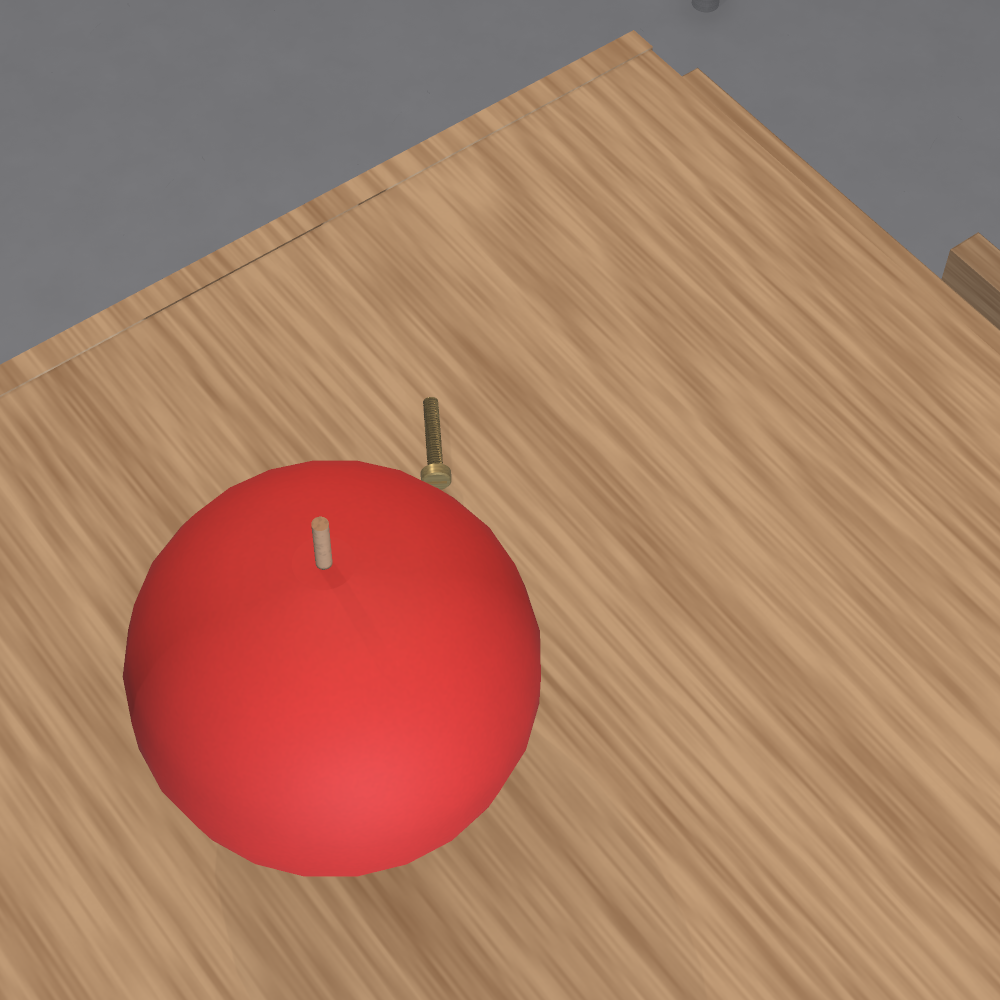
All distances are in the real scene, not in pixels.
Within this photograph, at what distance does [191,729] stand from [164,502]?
3.47 inches

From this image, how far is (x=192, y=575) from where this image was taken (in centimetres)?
30.1

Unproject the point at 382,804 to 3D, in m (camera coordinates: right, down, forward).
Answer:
(-0.017, 0.045, 0.296)

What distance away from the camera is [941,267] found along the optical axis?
6.103ft

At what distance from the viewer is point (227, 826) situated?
302 millimetres

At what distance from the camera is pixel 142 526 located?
37.3 centimetres

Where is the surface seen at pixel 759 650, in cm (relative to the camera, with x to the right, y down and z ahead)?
(4.6, 2.7, 36.0)

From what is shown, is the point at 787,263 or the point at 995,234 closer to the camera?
the point at 787,263

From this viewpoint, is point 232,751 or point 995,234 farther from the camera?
point 995,234

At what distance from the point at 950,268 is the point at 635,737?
0.314m

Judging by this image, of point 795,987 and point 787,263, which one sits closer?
point 795,987

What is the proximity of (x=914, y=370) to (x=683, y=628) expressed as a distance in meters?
0.077

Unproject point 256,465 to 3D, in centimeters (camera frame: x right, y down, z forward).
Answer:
(-4.6, -0.7, 38.1)

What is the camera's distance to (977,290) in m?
0.614

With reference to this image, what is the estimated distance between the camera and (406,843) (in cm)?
30.4

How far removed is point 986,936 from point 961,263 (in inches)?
12.76

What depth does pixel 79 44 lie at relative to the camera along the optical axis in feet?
6.595

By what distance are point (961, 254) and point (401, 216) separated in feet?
0.831

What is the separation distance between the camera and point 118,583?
365mm

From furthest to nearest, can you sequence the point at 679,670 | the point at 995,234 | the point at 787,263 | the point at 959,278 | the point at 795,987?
the point at 995,234 → the point at 959,278 → the point at 787,263 → the point at 679,670 → the point at 795,987

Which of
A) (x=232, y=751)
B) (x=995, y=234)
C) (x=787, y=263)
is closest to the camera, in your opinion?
(x=232, y=751)

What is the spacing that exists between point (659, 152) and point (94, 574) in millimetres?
152

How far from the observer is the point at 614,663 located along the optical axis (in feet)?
1.173
